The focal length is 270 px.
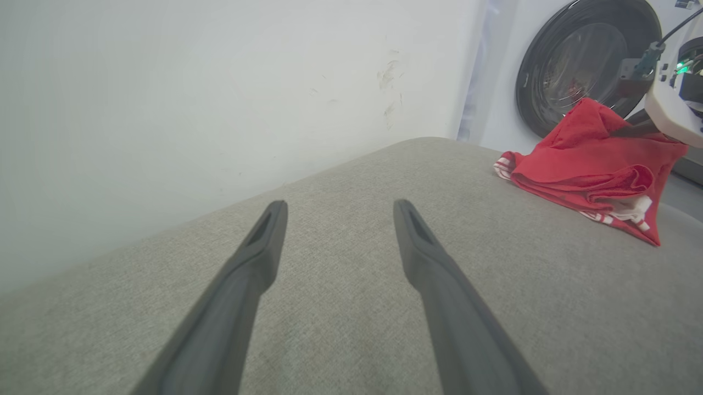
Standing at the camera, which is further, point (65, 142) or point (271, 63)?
point (271, 63)

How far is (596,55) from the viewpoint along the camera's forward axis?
0.78 meters

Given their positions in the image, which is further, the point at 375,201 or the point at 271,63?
the point at 271,63

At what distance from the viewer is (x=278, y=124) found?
515mm

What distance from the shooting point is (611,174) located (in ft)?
1.02

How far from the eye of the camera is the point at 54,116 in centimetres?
29.2

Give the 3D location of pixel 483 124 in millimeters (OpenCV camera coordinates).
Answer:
(478, -231, 985)

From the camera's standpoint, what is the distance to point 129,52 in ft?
1.07

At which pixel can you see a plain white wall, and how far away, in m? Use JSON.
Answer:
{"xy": [219, 83], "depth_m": 0.415}

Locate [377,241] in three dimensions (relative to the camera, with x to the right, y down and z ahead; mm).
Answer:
(24, 52, 261)

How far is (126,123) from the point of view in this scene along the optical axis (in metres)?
0.35

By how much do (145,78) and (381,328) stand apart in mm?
410

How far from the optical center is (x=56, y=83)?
0.28 m

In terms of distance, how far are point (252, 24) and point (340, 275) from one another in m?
0.41

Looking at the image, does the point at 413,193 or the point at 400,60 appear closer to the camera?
the point at 413,193

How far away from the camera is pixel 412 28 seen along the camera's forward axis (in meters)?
0.70

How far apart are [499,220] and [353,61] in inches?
18.18

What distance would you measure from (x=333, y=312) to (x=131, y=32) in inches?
15.83
